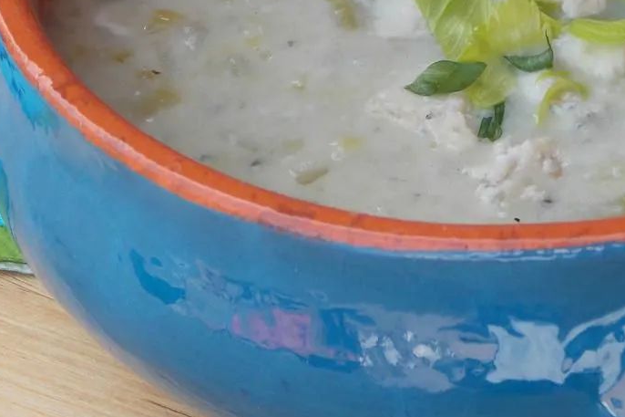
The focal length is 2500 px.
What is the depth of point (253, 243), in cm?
30.0
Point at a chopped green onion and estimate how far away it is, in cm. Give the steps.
Location: (445, 78)
Edge pixels: (404, 88), (486, 67)
Span in the image = sqrt((486 - 404)^2 + (88 - 67)^2) = 85 px
True span: about 1.1 cm
Depth = focal length * true span / span in the image = 2500 * 1.1 / 85 = 32.4 cm
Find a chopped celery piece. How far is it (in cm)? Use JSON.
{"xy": [450, 1], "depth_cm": 35.4}
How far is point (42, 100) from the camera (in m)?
0.314
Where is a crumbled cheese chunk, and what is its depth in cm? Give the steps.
Location: (426, 117)
Edge pixels: (372, 98), (476, 135)
Span in the image = sqrt((476 - 372)^2 + (135 - 98)^2) = 110 px
True span: about 1.5 cm
Depth = focal length * true span / span in the image = 2500 * 1.5 / 110 = 34.1 cm
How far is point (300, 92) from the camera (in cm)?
34.8
